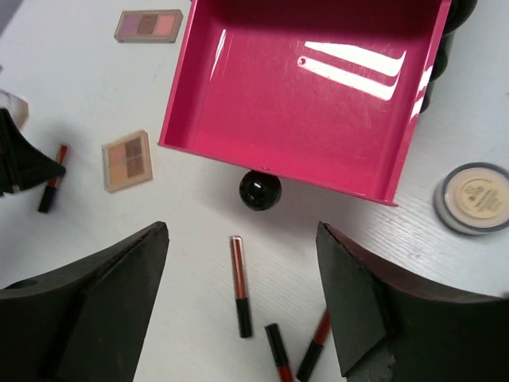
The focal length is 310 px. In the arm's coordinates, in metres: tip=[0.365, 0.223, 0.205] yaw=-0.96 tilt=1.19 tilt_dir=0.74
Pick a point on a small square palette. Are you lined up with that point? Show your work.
Small square palette: at (138, 25)
Spot straight below the gripper: (301, 261)
Offset right in the image: about -0.228 m
Offset up in the image: about 0.344 m
Image right, in the arm's axes = (cos(yaw), sin(yaw)) = (cos(-0.96), sin(-0.96)) = (0.574, -0.819)
Image up, in the arm's axes = (-sin(yaw), cos(yaw)) = (0.819, 0.574)
Move = offset right * image right + offset up * image up = -0.228 * (0.574, -0.819) + 0.344 * (0.819, 0.574) = (0.151, 0.384) m
Goal = tip + move = (0.365, 0.223) + (0.151, 0.384) = (0.516, 0.607) m
Distance to move = sqrt(0.151^2 + 0.384^2) = 0.413 m
Lined up (within 0.02 m)? 0.413 >= 0.02, so no
